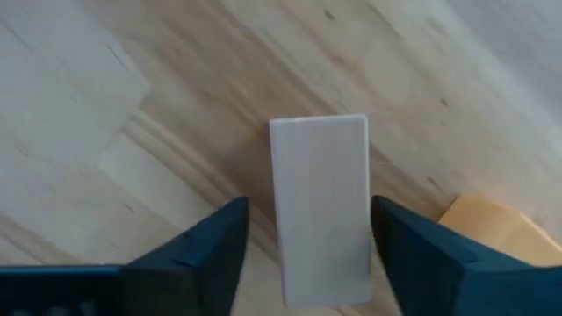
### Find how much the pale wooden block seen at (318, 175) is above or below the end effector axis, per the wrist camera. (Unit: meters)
up: 0.020 m

